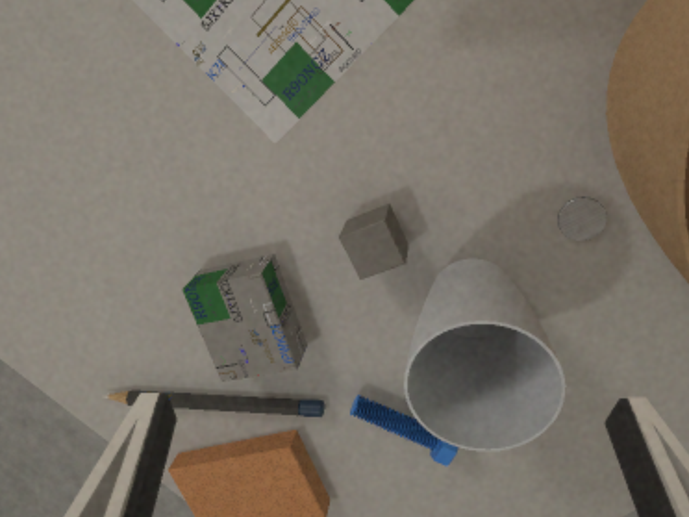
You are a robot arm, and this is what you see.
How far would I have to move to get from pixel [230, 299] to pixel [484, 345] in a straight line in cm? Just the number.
12.5
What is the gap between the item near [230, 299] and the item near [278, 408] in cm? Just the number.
2.4
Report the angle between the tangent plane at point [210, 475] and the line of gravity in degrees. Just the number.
90
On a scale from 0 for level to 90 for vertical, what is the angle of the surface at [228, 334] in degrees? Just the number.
0
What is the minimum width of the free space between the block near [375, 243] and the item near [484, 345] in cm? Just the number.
1.7
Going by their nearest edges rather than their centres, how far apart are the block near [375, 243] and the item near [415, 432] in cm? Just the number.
7.6
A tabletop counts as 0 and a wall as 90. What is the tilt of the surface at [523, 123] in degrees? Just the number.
0
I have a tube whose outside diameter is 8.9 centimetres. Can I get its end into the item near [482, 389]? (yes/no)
No.
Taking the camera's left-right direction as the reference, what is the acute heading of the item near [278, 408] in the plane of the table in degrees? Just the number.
4
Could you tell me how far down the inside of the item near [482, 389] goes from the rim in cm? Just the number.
6.7
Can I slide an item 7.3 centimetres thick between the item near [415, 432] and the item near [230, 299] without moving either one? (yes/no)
No.
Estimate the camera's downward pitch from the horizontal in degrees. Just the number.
64
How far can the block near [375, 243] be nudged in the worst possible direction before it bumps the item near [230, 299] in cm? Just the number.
4.2
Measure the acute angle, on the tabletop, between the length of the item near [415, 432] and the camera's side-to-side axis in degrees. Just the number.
21
